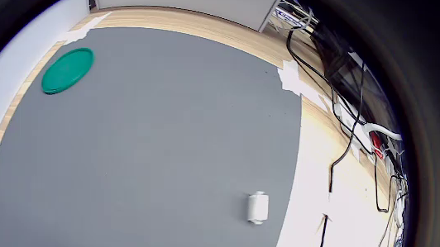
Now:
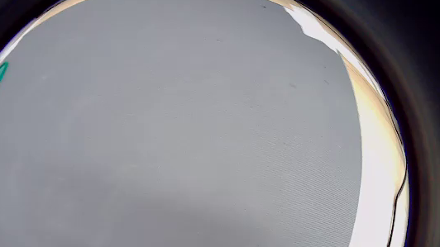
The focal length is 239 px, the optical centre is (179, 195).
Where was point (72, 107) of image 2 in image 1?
[185, 108]
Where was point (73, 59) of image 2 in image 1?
[178, 83]
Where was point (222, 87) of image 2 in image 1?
[243, 114]
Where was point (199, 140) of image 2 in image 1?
[236, 130]
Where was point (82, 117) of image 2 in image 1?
[191, 113]
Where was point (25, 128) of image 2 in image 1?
[150, 108]
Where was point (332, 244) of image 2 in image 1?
[285, 171]
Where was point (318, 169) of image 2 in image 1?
[275, 143]
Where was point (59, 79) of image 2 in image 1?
[171, 91]
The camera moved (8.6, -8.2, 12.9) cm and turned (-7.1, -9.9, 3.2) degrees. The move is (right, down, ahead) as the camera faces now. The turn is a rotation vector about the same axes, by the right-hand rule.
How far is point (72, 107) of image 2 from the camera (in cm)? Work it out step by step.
In image 1: (185, 108)
Lens distortion: too large to triangulate
Estimated depth ≈ 8.6 cm
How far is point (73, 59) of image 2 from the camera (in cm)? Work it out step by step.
In image 1: (178, 83)
Lens distortion: too large to triangulate
Estimated depth ≈ 8.6 cm
